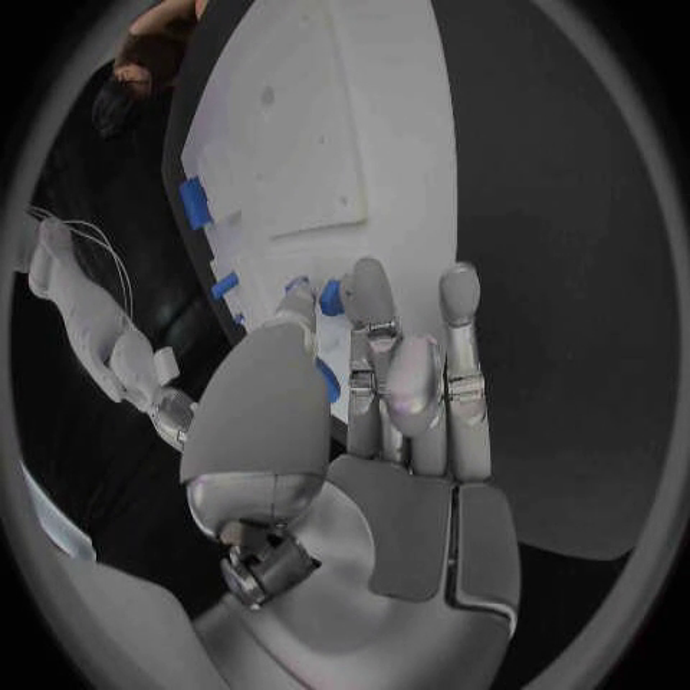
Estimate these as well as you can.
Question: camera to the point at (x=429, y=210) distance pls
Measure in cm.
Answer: ~8.6 cm

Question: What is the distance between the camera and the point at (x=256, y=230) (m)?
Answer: ~0.174 m

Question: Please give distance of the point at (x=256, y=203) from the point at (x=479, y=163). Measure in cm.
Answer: ~17.0 cm

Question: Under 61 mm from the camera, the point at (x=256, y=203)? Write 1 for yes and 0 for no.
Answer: 0

